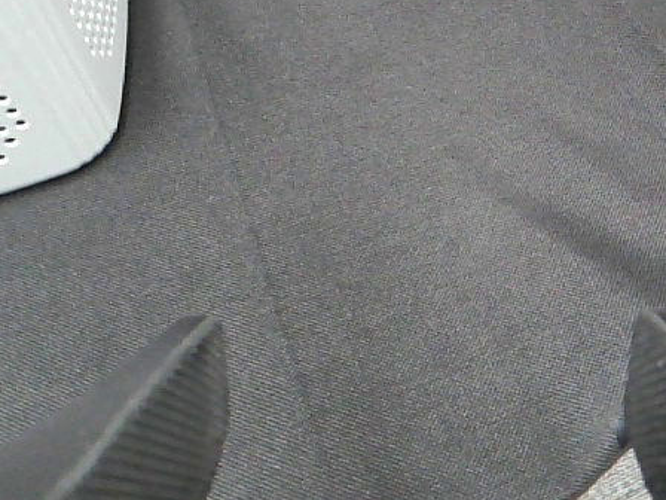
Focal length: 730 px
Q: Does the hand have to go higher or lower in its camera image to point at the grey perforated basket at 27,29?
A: up
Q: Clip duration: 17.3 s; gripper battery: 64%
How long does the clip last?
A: The clip lasts 17.3 s.
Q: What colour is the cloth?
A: Dark grey
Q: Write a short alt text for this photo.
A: Two ridged gripper fingers above creased cloth, with part of a perforated object in the top left corner.
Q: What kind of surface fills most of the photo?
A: It is a woven fabric surface with a few soft creases.
